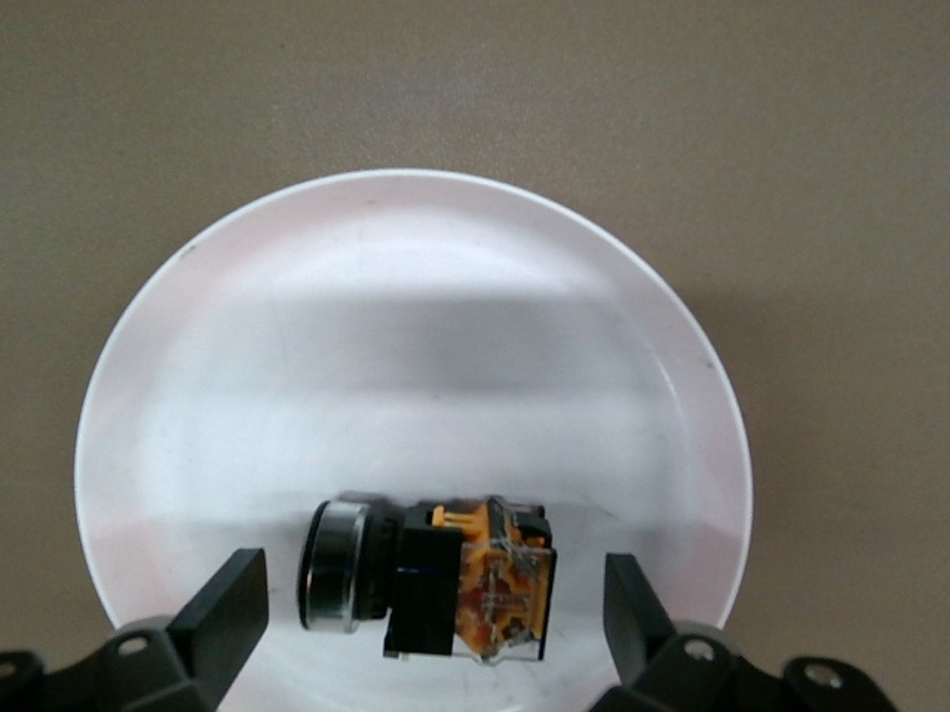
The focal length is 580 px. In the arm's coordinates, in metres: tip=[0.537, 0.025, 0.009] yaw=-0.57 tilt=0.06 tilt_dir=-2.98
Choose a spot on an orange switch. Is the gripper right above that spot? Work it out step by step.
Orange switch: at (431, 580)
Spot straight below the gripper: (440, 567)
Offset right in the image ≈ -0.001 m
Offset up in the image ≈ 0.005 m (as if seen from straight overhead; perspective puts the point's pixel below the landing spot)
Image right, in the arm's axes = (cos(yaw), sin(yaw)) = (cos(-0.57), sin(-0.57)) = (0.842, -0.540)
Image up, in the arm's axes = (-sin(yaw), cos(yaw)) = (0.540, 0.842)
Move = offset right × image right + offset up × image up = -0.001 × (0.842, -0.540) + 0.005 × (0.540, 0.842) = (0.002, 0.005) m
Goal = tip + move = (0.537, 0.025) + (0.002, 0.005) = (0.539, 0.030) m
Distance to move = √(0.002² + 0.005²) = 0.005 m
Lined up (within 0.02 m)? 0.005 < 0.02, so yes
